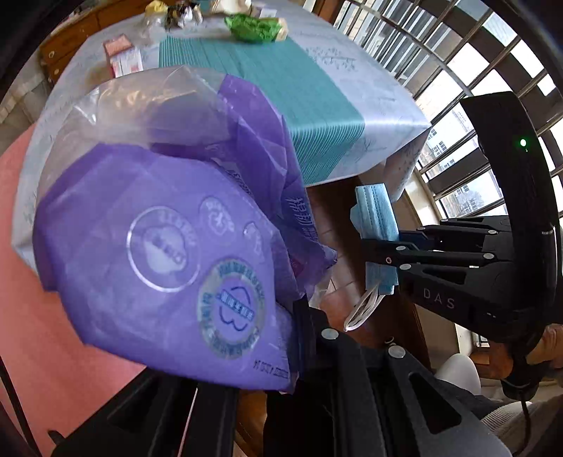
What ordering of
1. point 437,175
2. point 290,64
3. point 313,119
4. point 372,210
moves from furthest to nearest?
point 437,175 > point 290,64 > point 313,119 > point 372,210

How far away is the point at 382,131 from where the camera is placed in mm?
274

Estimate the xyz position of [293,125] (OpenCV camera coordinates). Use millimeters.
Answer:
(15, -129, 227)

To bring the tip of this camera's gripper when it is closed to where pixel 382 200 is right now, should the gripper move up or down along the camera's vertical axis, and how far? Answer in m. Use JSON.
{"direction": "up", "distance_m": 0.066}

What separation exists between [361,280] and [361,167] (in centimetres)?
66.0

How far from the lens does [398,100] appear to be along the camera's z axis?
316mm

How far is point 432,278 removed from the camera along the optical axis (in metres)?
0.083

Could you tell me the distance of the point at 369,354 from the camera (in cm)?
7.4

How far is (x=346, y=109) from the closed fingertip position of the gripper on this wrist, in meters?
0.271

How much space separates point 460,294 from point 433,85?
0.819 metres

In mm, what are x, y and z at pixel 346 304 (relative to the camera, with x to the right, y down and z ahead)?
(279, 286, 867)

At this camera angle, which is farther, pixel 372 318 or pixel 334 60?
pixel 372 318

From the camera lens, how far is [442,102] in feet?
1.558

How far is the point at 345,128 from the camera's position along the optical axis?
24.9 cm

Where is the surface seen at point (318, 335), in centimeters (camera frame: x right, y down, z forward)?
(1.7, 4.3, 8.7)

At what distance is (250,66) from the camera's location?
24.9cm

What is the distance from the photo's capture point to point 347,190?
99.5 centimetres

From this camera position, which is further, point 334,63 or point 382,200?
point 334,63

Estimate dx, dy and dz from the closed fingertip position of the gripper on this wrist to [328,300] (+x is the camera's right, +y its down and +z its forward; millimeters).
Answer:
(198, 223, 724)

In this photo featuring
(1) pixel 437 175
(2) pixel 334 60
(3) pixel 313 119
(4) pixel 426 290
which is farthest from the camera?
(1) pixel 437 175

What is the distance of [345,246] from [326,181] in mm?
614

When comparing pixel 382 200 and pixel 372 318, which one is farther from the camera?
pixel 372 318

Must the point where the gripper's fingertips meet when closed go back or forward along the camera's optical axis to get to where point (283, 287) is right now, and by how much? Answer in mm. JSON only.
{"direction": "back", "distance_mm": 31}

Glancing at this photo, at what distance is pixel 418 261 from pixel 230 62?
351mm

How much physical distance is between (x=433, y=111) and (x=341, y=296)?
83.0 cm

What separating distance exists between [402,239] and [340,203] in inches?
34.53

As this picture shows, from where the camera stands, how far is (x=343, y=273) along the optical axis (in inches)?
35.50
